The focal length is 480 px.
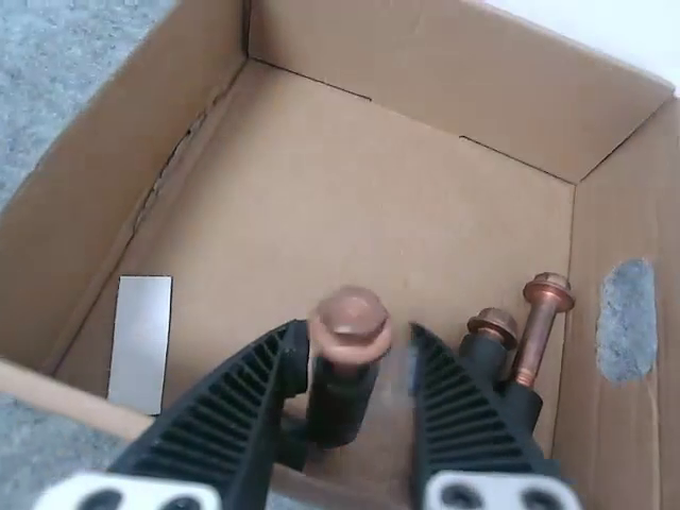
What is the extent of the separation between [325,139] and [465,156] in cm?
7.3

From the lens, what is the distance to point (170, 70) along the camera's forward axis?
17.1cm

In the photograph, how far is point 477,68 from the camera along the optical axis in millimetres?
216

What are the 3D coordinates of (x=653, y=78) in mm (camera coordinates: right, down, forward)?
(127, -74, 200)

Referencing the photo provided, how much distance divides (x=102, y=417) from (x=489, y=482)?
0.08 m

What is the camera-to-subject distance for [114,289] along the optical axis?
178 mm

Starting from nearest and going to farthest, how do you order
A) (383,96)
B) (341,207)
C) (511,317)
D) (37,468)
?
(37,468) → (511,317) → (341,207) → (383,96)

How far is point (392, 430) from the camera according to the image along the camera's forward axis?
0.18m

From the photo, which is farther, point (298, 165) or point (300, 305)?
point (298, 165)

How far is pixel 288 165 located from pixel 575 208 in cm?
14.6

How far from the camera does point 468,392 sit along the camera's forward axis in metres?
0.10

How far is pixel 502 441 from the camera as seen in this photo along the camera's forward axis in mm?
88

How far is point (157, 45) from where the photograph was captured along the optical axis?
0.523 feet

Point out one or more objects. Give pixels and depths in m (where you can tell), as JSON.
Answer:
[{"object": "black sleeve", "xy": [343, 392]}, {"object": "box wall", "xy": [633, 319], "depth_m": 0.177}]

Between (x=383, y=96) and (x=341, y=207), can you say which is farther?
(x=383, y=96)

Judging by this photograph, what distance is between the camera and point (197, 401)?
0.309 ft

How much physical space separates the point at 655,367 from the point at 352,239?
12.1 cm

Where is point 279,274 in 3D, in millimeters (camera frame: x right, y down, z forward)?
(-29, 8, 196)
